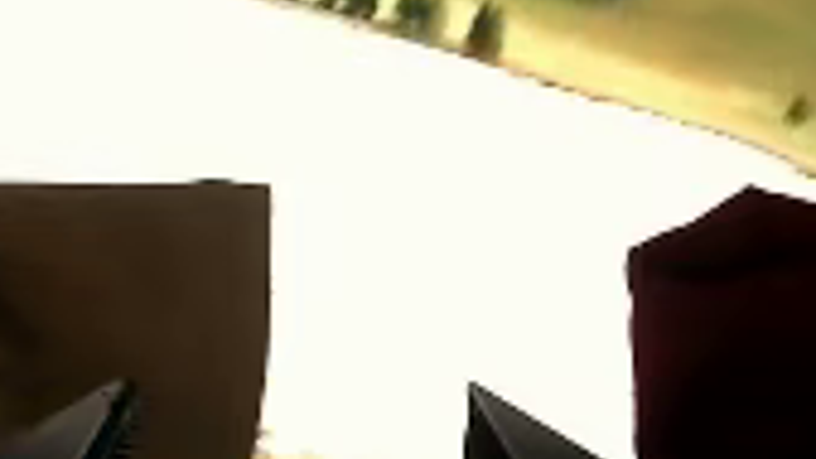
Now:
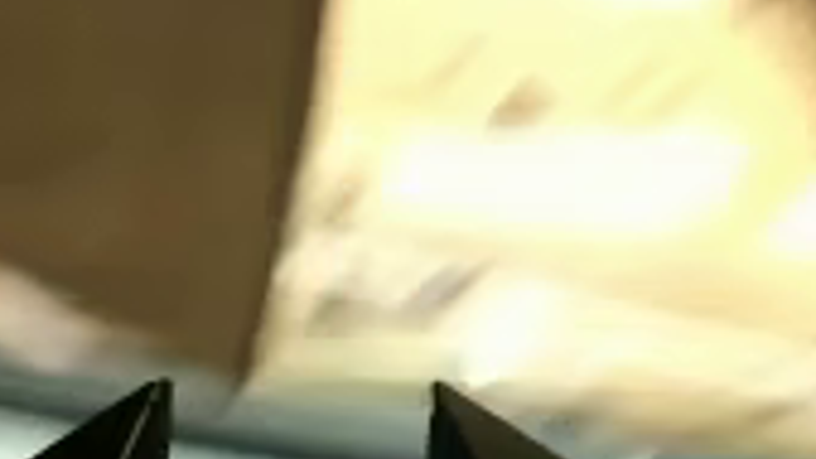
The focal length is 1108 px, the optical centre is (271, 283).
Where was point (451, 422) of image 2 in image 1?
on the gripper
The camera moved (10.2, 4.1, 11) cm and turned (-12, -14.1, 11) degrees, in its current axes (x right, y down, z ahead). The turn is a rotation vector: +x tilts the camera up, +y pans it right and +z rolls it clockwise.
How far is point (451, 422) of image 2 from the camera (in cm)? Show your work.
In image 1: it moves with the camera, so can't triangulate
Depth by eye ≈ 14.9 cm
